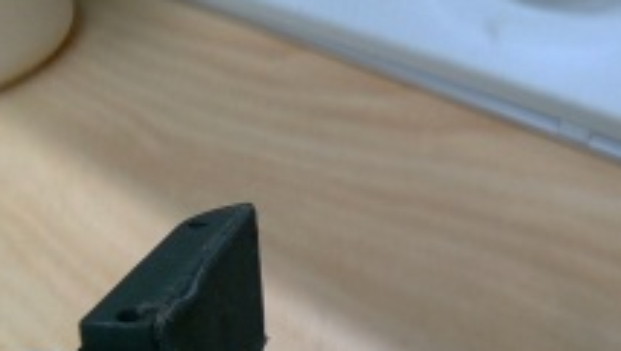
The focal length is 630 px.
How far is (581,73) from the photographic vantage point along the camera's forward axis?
184mm

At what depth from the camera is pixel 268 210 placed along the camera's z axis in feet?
0.637

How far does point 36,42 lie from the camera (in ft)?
0.898

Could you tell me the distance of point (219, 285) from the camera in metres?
0.085

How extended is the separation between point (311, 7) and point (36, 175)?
112 mm

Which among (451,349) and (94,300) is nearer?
(451,349)

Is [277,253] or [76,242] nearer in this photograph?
[277,253]

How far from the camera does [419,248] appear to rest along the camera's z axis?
0.171 meters

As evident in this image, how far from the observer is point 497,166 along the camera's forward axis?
0.187m

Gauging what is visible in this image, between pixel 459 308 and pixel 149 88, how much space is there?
0.153 metres

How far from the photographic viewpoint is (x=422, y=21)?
221 millimetres

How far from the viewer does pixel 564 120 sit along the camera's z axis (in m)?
0.183

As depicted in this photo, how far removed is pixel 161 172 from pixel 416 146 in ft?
0.275

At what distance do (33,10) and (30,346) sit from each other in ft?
0.485

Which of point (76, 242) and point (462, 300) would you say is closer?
point (462, 300)

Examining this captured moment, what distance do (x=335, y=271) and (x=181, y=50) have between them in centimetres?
13.5

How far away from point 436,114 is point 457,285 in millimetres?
70

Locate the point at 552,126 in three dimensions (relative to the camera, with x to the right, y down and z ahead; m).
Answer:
(0.075, -0.016, 0.188)

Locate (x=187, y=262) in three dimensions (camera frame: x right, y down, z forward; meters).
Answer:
(-0.015, 0.011, 0.083)

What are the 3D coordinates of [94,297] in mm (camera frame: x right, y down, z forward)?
(-59, 34, 185)

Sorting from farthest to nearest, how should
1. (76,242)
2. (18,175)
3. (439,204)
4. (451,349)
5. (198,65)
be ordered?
(198,65), (18,175), (76,242), (439,204), (451,349)

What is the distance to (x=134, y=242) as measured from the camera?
19.7 cm

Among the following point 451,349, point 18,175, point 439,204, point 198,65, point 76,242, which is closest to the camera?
point 451,349
